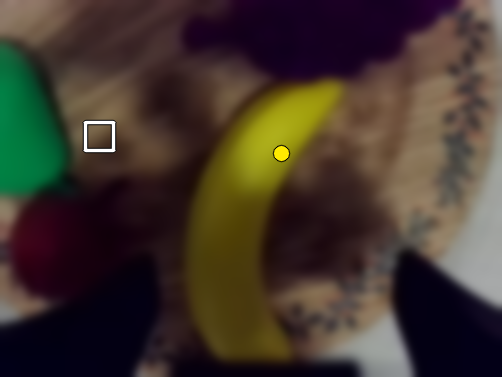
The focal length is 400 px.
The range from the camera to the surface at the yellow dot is 0.15 m.
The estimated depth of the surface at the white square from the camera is 0.17 m.
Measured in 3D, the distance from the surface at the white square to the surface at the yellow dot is 0.09 m.
